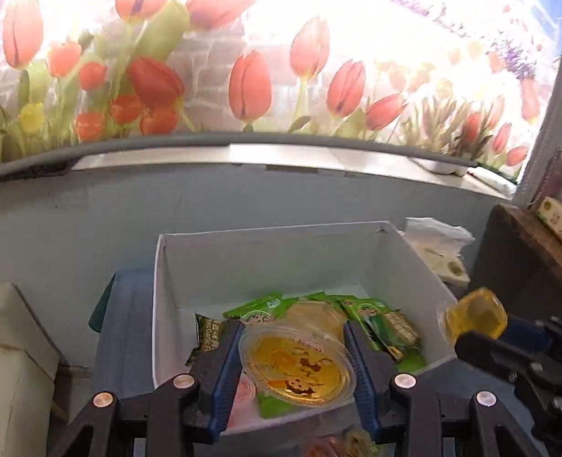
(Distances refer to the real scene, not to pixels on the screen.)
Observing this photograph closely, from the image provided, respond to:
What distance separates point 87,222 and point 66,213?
49mm

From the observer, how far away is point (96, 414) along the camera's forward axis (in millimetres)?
54

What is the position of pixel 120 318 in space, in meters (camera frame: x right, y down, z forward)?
(-0.215, 0.114, 0.316)

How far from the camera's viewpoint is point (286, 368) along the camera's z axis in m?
0.11

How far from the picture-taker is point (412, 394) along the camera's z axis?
0.06 m

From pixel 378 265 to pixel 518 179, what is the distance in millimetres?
592

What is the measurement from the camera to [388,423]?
0.06 m

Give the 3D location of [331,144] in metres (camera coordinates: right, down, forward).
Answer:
(0.079, -0.137, 0.436)

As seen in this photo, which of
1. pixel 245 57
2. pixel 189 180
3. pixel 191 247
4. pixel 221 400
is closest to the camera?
pixel 221 400

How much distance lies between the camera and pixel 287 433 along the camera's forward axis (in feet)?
0.54

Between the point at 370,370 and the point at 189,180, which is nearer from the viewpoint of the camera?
the point at 370,370

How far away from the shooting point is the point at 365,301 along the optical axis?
1.157 ft

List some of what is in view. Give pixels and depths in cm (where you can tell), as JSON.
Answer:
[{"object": "yellow jelly cup", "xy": [298, 371]}, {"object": "dark wooden shelf", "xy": [552, 268]}, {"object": "open white box", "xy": [254, 249], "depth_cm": 32.2}]

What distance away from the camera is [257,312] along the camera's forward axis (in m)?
0.33

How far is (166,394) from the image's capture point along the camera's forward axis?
0.224 feet

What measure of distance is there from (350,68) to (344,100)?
5.4cm

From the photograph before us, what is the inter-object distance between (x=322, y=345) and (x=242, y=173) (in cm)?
37.9

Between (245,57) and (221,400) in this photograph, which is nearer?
(221,400)
